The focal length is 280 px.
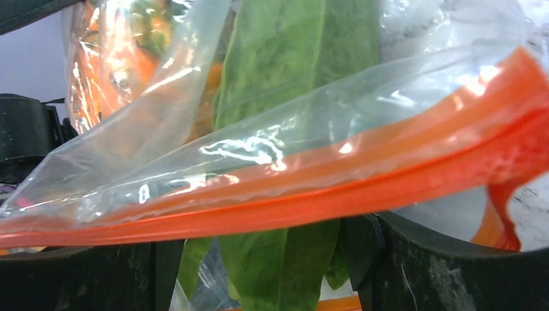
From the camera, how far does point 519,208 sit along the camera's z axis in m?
0.103

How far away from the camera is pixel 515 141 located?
0.099 metres

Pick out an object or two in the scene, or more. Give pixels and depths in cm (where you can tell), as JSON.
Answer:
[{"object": "red-orange zip strip", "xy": [324, 194]}, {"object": "leaf", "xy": [285, 65], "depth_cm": 12.3}]

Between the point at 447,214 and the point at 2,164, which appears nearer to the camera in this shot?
the point at 447,214

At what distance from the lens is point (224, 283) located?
0.260 m

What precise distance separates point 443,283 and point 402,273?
18mm

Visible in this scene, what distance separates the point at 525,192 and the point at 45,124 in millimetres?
386

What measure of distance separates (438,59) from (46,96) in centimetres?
67.2

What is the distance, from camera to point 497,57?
10.0cm

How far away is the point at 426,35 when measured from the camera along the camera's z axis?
0.377ft

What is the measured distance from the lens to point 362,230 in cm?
10.5

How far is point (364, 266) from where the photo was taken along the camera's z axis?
0.103 m

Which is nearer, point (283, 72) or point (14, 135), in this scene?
point (283, 72)

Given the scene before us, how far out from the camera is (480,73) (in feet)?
0.342

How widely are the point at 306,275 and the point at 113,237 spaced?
7.6 cm

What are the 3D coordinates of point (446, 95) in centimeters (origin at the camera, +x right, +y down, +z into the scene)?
(6.8, -2.5, 11.1)

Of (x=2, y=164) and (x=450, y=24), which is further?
(x=2, y=164)

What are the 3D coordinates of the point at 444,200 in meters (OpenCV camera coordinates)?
(0.072, 0.018, 0.120)
